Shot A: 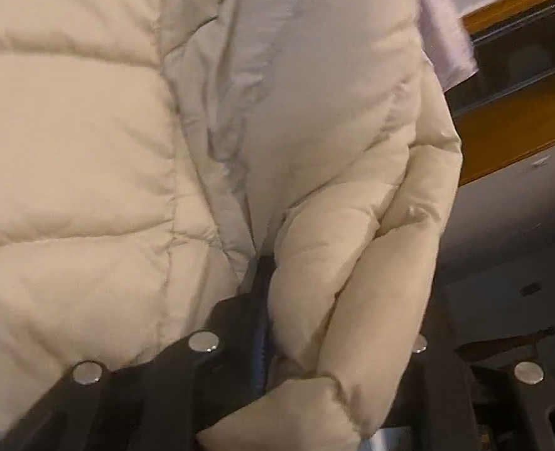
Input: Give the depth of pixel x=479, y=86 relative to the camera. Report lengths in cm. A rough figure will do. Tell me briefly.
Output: Close to 137 cm.
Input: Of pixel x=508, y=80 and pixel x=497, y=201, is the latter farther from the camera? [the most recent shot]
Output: yes
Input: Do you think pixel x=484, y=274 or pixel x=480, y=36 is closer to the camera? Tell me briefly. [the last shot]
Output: Closer: pixel x=480, y=36
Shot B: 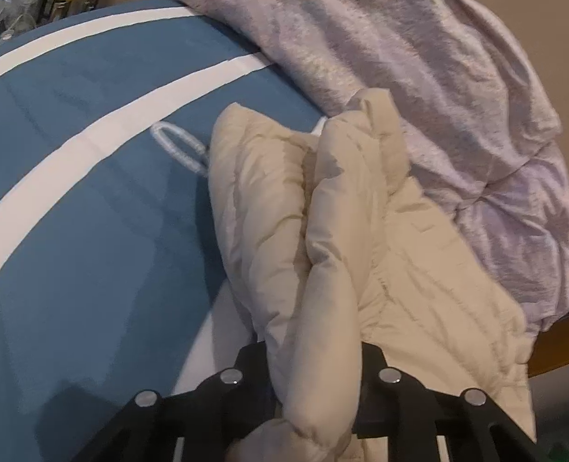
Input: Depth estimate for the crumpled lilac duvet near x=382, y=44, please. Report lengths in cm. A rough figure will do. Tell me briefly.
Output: Looks like 31 cm.
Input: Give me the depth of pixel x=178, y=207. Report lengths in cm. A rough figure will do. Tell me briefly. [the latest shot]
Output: Roughly 16 cm.
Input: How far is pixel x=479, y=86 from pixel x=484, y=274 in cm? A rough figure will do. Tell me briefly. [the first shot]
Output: Best guess: 371 cm.
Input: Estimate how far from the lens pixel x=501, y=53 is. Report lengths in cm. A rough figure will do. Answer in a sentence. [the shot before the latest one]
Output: The camera is 117 cm from pixel x=501, y=53.
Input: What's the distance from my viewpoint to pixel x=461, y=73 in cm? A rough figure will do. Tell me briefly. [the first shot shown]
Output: 62 cm from the camera.
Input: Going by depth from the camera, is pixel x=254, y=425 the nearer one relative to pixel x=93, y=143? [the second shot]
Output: yes
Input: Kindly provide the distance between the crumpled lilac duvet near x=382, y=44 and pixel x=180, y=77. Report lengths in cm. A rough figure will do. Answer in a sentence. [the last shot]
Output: My estimate is 27 cm.
